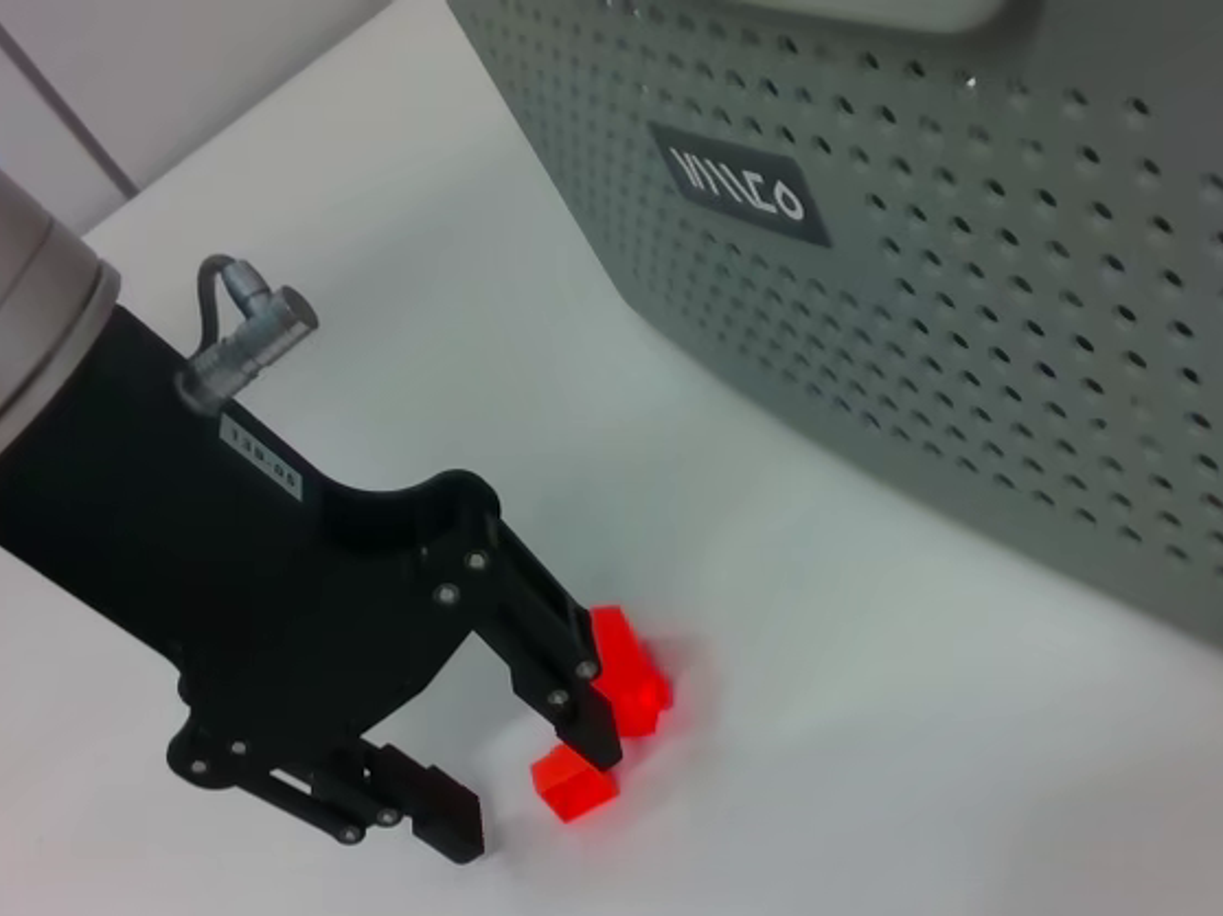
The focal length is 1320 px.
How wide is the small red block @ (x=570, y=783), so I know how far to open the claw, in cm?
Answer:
roughly 1.4 cm
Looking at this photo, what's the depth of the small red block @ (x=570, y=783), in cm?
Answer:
Maybe 31.2 cm.
